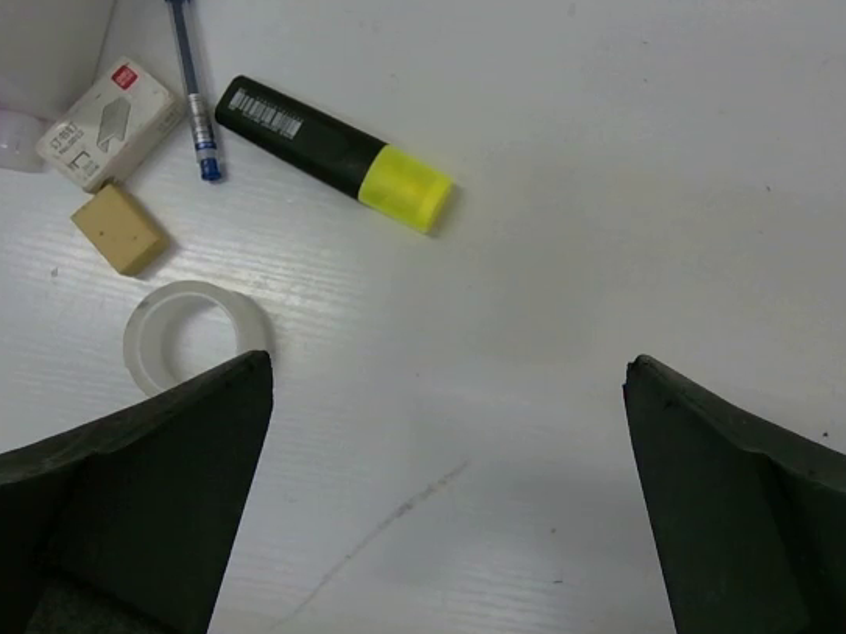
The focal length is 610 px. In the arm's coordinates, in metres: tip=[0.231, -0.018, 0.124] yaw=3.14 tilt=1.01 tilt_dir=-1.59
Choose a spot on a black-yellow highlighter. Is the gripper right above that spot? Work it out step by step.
Black-yellow highlighter: pixel (348, 159)
Where the gripper would land: (451, 370)
Offset right in the image ≈ -0.043 m
Offset up in the image ≈ 0.086 m
Image right, in the arm's axes = (cos(yaw), sin(yaw)) = (cos(3.14), sin(3.14)) = (-1.000, 0.002)
Image up, in the arm's axes = (-sin(yaw), cos(yaw)) = (-0.002, -1.000)
Move = offset right × image right + offset up × image up = -0.043 × (-1.000, 0.002) + 0.086 × (-0.002, -1.000) = (0.043, -0.086) m
Goal = tip + move = (0.231, -0.018) + (0.043, -0.086) = (0.274, -0.104) m
Length of the move = √(0.043² + (-0.086)²) = 0.096 m
Lined up (within 0.02 m)? 0.096 ≥ 0.02, so no
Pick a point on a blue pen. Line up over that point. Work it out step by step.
Blue pen: pixel (178, 3)
Where the gripper would land: (451, 370)
Offset right in the image ≈ -0.123 m
Offset up in the image ≈ 0.161 m
Image right, in the arm's axes = (cos(yaw), sin(yaw)) = (cos(3.14), sin(3.14)) = (-1.000, 0.002)
Image up, in the arm's axes = (-sin(yaw), cos(yaw)) = (-0.002, -1.000)
Move = offset right × image right + offset up × image up = -0.123 × (-1.000, 0.002) + 0.161 × (-0.002, -1.000) = (0.123, -0.161) m
Goal = tip + move = (0.231, -0.018) + (0.123, -0.161) = (0.354, -0.179) m
Length of the move = √(0.123² + (-0.161)²) = 0.203 m
Lined up already (within 0.02 m)? 0.203 ≥ 0.02, so no
